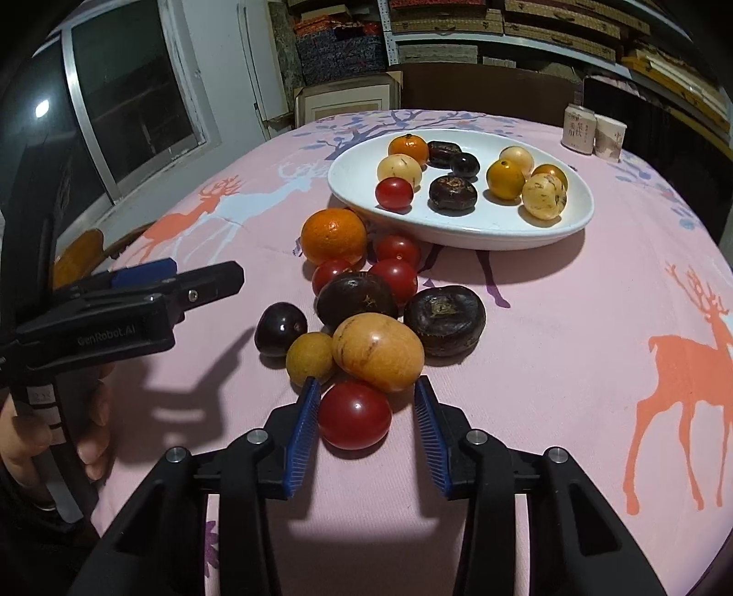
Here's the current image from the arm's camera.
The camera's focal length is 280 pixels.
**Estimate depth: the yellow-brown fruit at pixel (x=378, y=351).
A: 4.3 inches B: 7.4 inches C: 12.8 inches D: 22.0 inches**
A

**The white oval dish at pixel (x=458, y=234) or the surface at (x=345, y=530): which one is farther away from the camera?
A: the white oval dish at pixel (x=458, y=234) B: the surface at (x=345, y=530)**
A

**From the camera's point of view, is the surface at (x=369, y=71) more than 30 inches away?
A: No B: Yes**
B

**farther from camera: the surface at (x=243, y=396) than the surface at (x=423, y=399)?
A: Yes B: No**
A

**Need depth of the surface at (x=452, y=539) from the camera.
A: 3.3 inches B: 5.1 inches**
A

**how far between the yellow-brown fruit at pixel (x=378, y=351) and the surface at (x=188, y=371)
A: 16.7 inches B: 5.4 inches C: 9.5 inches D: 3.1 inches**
B

